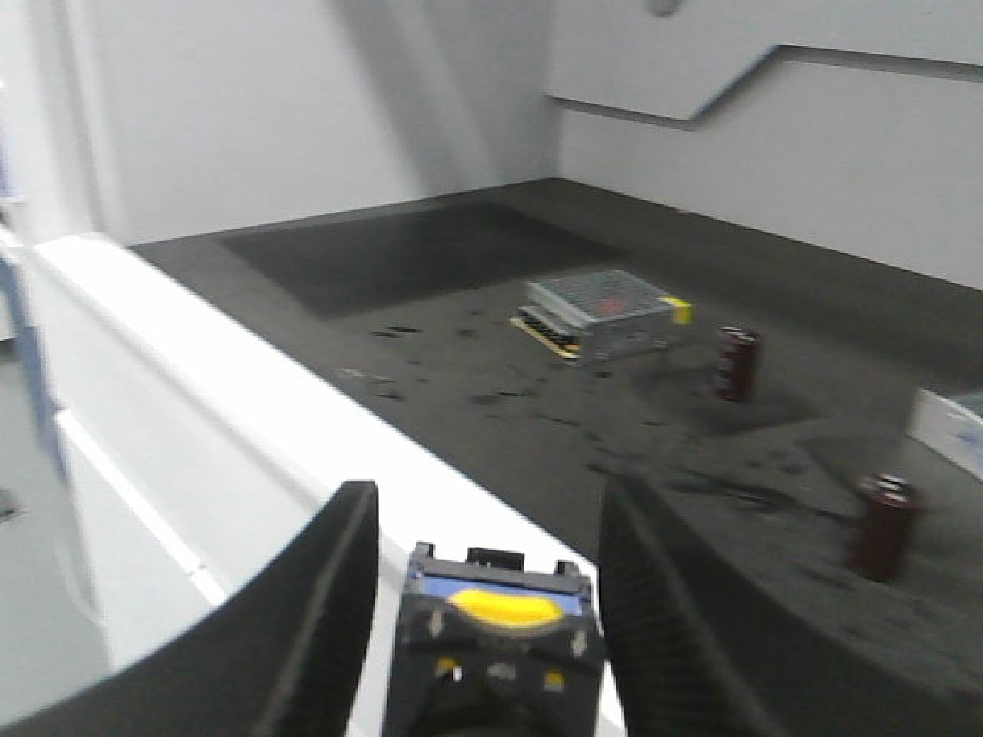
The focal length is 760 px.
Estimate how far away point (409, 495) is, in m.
0.427
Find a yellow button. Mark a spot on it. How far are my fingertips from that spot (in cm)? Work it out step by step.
Where the fingertips would meet: at (485, 534), depth: about 12.0 cm
Yellow button: at (507, 610), depth: about 11.1 cm
Forward = object depth - fingertip depth = 11.1 - 12.0 = -0.9 cm
Right of the fingertips: about 0.3 cm
Down from the fingertips: about 0.9 cm
Distance = sqrt(forward^2 + right^2 + down^2) = sqrt((-0.9)^2 + 0.3^2 + 0.9^2) = 1.3 cm
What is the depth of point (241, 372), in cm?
55.2
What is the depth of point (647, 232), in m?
1.015
